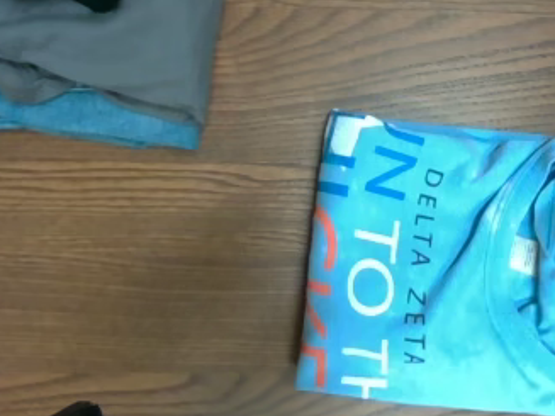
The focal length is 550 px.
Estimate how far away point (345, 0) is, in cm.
42.6
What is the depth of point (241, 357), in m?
0.427
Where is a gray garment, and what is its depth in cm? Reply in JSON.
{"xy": [29, 39], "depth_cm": 34.1}
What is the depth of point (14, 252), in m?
0.415
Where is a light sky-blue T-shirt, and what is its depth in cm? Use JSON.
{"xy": [452, 279], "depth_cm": 39.0}
